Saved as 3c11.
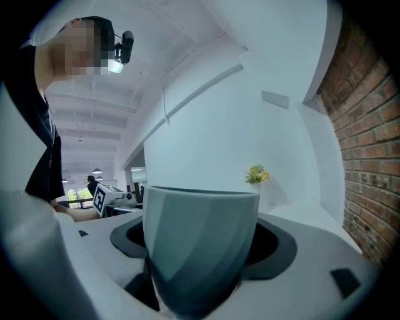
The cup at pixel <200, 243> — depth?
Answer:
Around 5.5 cm.
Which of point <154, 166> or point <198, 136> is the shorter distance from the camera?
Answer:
Point <198, 136>.
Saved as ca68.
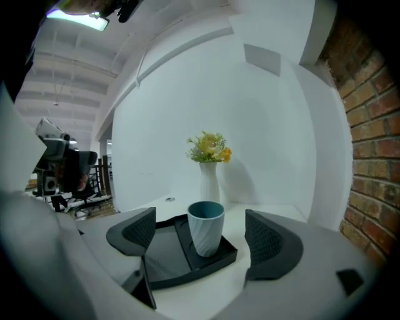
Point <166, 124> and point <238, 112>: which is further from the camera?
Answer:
Point <166, 124>.
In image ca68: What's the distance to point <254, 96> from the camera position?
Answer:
Around 41.0 cm.
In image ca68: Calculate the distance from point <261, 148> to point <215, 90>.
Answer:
Around 44.6 cm.
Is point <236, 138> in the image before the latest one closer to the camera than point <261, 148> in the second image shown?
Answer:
Nope.
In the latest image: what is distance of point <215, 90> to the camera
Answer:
Around 50.7 cm.
